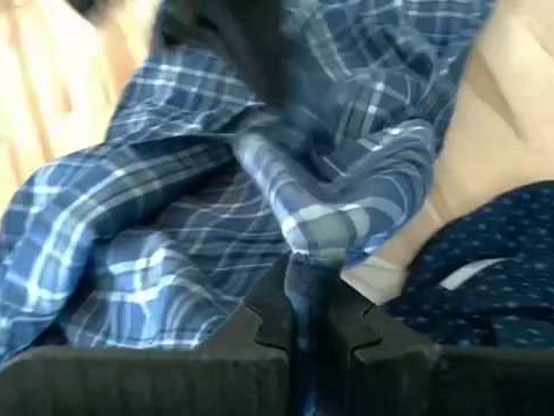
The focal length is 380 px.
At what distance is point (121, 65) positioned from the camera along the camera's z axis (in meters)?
0.46

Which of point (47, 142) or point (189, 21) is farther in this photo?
point (47, 142)

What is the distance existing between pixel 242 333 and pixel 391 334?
0.083ft

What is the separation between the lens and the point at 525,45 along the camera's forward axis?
0.39 meters

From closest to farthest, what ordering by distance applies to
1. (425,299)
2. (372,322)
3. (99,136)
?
(372,322), (425,299), (99,136)

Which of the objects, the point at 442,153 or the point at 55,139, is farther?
the point at 55,139

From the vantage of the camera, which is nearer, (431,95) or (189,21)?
(189,21)

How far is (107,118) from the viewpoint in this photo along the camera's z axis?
0.44 metres

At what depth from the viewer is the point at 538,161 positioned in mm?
355

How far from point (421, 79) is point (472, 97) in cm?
6.7

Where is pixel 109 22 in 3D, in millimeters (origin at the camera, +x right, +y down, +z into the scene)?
(-221, -244, 483)

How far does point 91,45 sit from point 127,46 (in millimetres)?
53

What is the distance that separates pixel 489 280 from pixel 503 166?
0.413ft

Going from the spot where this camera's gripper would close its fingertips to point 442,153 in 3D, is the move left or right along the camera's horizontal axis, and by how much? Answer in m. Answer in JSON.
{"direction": "right", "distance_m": 0.155}

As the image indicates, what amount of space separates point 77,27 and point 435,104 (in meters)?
0.46

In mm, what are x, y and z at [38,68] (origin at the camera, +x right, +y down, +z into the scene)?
(-315, -183, 481)

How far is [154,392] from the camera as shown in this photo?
3.5 centimetres

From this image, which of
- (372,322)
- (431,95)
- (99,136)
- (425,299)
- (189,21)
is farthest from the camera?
(99,136)

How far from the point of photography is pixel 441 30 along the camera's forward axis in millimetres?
381

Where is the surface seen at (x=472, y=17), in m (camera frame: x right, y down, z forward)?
(0.199, -0.193, 0.384)

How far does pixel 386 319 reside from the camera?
0.07 m

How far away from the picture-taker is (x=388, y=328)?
6.6cm

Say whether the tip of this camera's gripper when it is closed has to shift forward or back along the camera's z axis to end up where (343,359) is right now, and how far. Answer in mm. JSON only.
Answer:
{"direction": "back", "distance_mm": 45}

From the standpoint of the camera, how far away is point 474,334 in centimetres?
26.1

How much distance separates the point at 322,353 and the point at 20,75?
574 mm

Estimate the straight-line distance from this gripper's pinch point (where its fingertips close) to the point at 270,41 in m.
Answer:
0.15

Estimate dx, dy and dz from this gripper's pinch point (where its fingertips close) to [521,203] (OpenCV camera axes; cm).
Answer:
(20.7, -2.3, 22.1)
